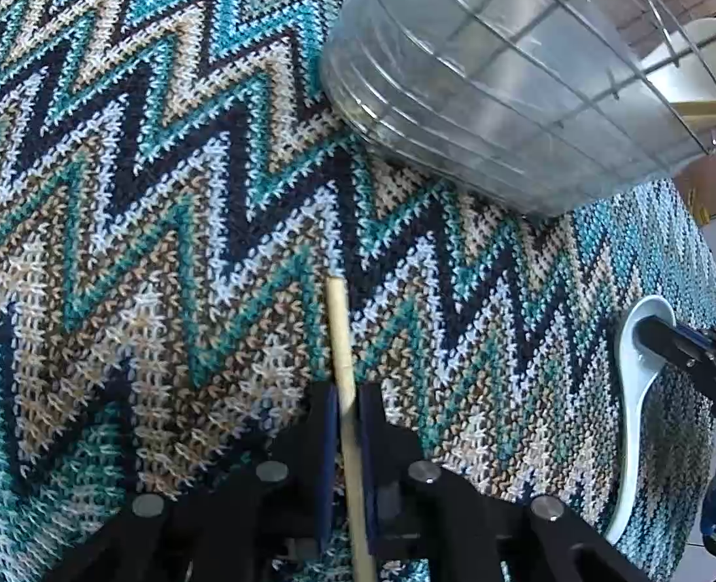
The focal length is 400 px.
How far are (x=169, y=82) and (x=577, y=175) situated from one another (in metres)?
0.128

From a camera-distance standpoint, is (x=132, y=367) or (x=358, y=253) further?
(x=358, y=253)

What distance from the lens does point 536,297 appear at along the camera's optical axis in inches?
5.90

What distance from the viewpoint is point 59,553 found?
6.6 centimetres

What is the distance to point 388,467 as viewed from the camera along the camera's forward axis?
8.5 cm

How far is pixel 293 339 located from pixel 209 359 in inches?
0.92

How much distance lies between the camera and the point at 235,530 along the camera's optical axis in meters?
0.061

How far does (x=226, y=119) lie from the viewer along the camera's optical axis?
0.362 ft

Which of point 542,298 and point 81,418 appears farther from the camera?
point 542,298

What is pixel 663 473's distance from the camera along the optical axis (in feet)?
0.596

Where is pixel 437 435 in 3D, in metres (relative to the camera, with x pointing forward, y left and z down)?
(0.120, -0.025, 0.046)

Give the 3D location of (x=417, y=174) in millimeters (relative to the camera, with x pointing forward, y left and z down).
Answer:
(136, -21, -41)

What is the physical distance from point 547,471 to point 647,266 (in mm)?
152

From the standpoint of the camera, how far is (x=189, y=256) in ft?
0.325

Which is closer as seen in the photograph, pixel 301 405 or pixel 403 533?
pixel 403 533

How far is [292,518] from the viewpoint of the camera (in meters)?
0.070

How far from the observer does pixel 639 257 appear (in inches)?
7.87

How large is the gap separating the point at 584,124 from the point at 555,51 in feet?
0.082

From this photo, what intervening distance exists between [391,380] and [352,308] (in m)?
0.024

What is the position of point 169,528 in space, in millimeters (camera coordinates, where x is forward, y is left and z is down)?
(62, 36, 46)
